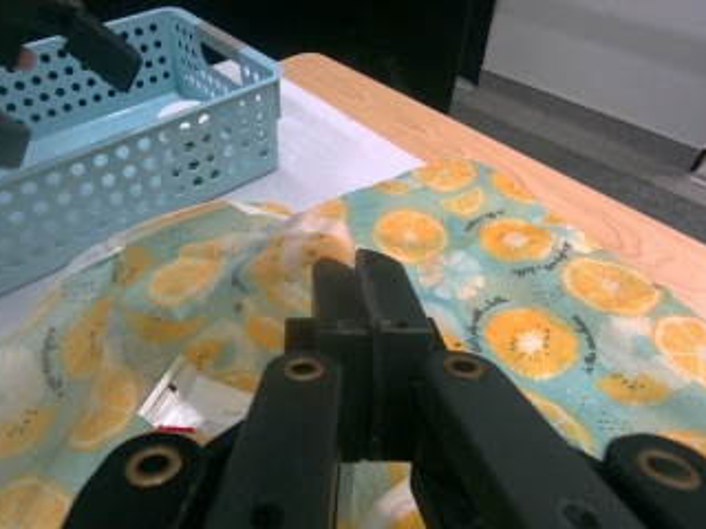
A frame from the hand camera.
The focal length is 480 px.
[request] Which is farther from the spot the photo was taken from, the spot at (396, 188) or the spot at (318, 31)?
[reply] The spot at (318, 31)
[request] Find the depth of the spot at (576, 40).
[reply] 59.8 in
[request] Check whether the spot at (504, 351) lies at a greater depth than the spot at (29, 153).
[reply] No
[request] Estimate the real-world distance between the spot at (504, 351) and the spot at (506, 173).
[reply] 8.0 in
